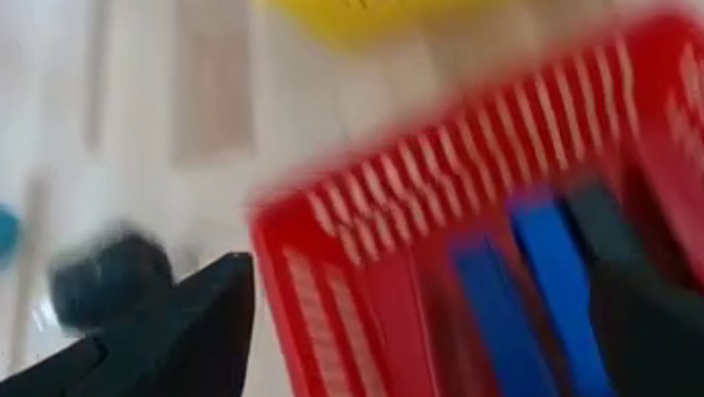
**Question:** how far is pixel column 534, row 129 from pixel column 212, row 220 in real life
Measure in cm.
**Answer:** About 14.7cm

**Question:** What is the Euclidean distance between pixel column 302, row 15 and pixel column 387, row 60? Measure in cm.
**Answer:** About 4.4cm

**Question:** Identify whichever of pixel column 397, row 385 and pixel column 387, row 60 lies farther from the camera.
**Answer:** Pixel column 387, row 60

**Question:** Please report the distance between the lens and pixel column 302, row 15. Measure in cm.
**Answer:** About 27.5cm

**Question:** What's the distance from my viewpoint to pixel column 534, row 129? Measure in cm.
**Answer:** About 22.1cm

